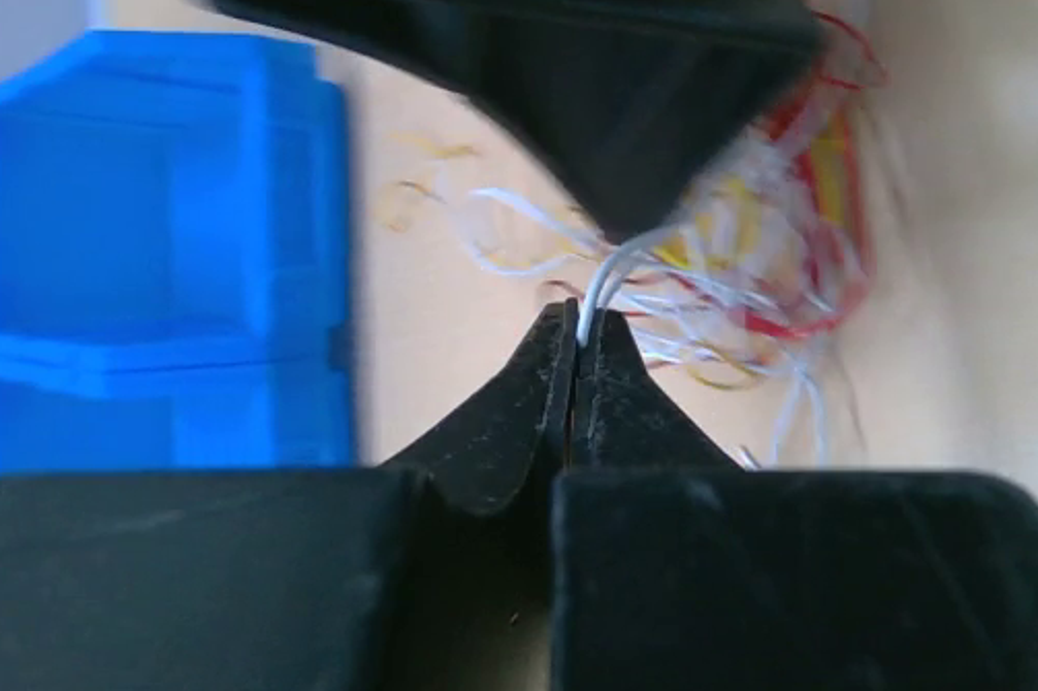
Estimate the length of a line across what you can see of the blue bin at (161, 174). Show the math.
Real size: about 15.0 cm
Opposite edges: (159, 34), (159, 372)
Size in pixels = 372 - 34 = 338 px
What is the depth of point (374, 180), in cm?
40.7
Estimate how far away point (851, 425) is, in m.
0.25
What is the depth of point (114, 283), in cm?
51.7
